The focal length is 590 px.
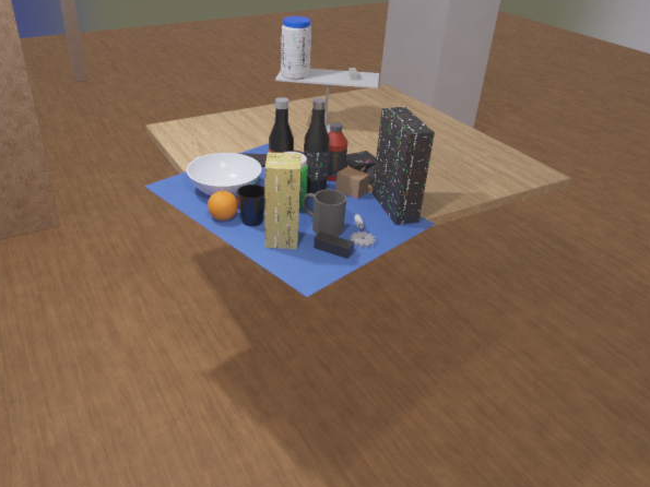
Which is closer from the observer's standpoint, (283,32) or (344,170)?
(344,170)

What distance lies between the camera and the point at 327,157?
4.643ft

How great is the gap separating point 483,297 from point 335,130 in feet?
3.559

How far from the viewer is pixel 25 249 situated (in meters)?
2.327

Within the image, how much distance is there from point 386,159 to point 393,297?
0.948m

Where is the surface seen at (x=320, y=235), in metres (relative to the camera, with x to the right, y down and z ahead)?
(-0.010, -0.018, 1.256)

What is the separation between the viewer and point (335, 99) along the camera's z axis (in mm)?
2027

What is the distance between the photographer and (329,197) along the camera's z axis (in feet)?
4.325

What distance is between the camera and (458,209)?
144.0 cm

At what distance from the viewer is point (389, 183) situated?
4.477ft

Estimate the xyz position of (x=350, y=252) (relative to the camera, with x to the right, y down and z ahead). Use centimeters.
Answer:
(5.2, 1.9, 123.8)

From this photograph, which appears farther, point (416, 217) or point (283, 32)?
point (283, 32)

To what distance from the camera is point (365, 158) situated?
158.5 cm

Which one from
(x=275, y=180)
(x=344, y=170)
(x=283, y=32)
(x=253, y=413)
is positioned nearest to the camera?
(x=275, y=180)

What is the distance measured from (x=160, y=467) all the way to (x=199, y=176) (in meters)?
0.780

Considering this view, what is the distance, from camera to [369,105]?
1.998 metres

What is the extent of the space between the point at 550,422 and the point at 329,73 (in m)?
1.198
